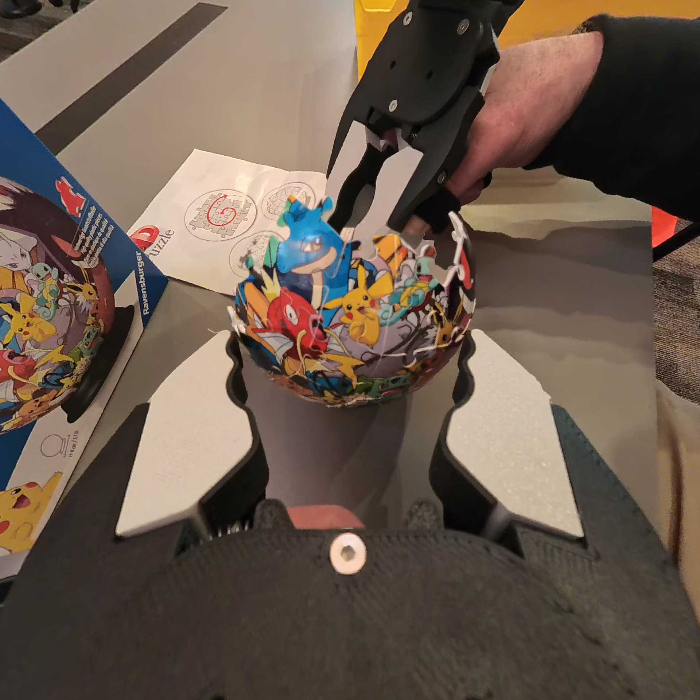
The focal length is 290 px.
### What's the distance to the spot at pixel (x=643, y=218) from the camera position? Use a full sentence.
The z-distance from the camera to the spot at pixel (x=643, y=218) is 26.6 cm.

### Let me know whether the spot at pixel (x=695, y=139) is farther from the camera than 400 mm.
No.

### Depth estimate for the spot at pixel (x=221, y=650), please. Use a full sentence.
The z-distance from the camera to the spot at pixel (x=221, y=650) is 3.9 cm.

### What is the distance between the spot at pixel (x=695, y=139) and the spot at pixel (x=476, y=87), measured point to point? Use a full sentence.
The distance separating the spot at pixel (x=695, y=139) and the spot at pixel (x=476, y=87) is roughly 13.4 cm.

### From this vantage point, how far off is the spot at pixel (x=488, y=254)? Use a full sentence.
In this image, the depth of the spot at pixel (x=488, y=254) is roughly 25.2 cm.

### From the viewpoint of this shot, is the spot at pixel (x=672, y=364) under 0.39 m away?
No.

